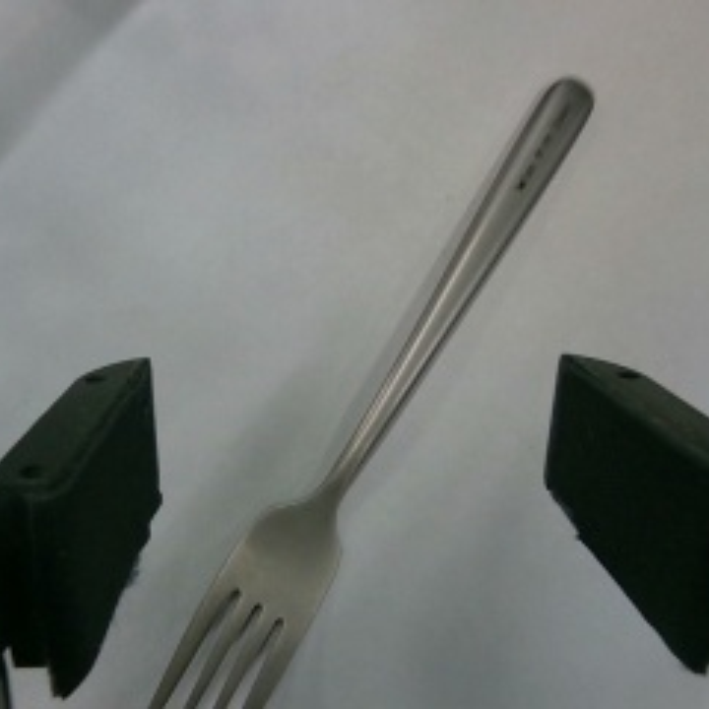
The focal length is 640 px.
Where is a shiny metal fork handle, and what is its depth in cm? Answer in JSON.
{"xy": [562, 110], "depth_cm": 17.1}
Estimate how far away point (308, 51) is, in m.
0.171
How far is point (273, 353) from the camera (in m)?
0.157
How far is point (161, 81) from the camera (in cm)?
16.8
